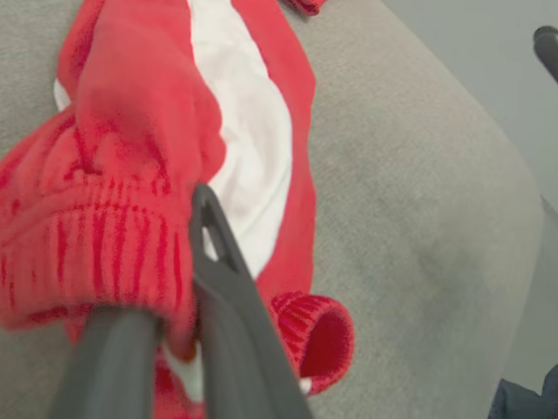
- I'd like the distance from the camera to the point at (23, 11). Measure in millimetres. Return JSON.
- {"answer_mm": 233}
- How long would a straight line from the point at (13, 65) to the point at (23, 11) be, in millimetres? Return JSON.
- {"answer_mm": 42}
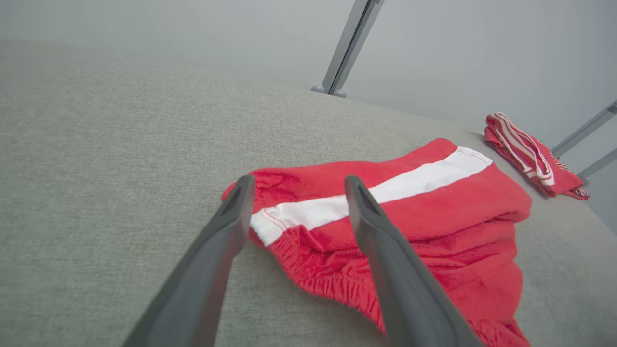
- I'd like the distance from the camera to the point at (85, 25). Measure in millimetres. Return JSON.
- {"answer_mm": 498}
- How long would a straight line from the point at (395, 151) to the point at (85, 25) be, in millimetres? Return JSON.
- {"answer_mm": 701}
